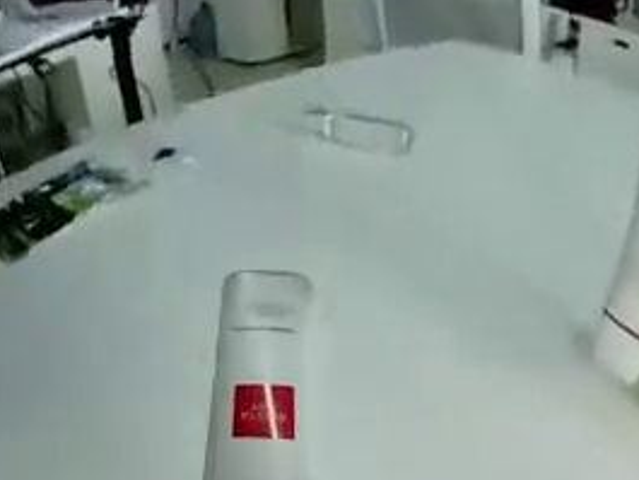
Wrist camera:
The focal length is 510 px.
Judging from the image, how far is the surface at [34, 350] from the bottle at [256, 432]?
23.1 centimetres
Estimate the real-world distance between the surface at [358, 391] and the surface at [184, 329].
11.0 centimetres
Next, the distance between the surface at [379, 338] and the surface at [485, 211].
18.1 centimetres
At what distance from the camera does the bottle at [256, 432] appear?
11.0 centimetres
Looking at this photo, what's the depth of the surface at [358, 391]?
25.4 centimetres
